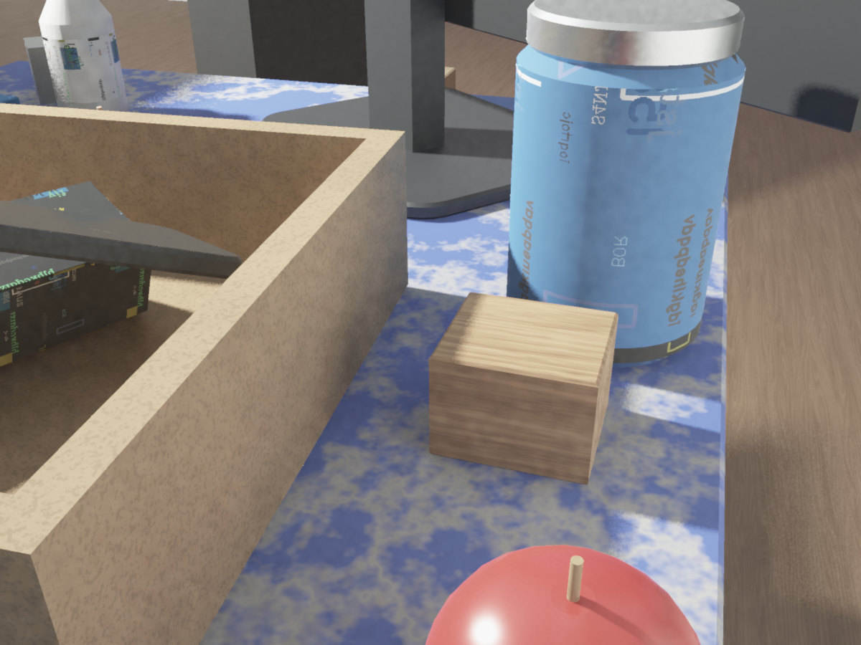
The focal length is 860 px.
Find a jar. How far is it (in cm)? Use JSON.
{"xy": [623, 161], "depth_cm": 30.0}
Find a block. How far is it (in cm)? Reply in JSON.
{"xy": [522, 385], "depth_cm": 27.4}
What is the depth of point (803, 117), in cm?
34.5
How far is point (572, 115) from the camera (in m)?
0.30
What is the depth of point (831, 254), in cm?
204.4
